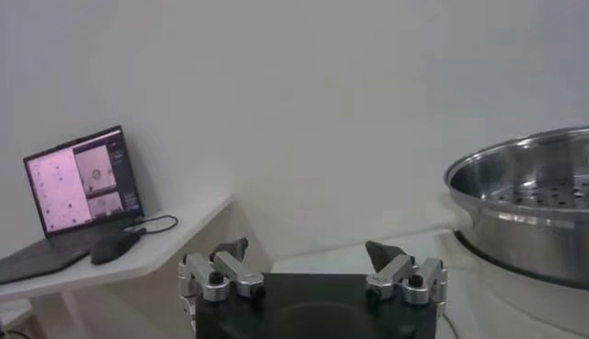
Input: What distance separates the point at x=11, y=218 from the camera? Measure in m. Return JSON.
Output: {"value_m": 0.977}
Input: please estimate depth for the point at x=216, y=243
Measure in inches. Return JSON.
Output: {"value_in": 33.2}
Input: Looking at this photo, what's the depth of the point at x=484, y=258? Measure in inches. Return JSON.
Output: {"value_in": 13.1}
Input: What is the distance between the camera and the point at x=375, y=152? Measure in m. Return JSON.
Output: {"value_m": 0.719}
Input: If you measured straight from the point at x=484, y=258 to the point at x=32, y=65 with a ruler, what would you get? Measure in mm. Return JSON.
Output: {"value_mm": 1160}
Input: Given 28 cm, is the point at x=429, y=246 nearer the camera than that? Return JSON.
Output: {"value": false}
